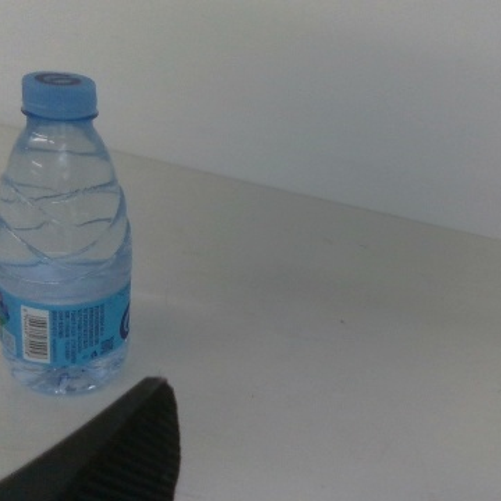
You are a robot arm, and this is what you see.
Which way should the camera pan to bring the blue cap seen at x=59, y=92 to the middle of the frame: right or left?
left
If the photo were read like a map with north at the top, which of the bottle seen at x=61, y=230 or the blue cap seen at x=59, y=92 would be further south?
the bottle
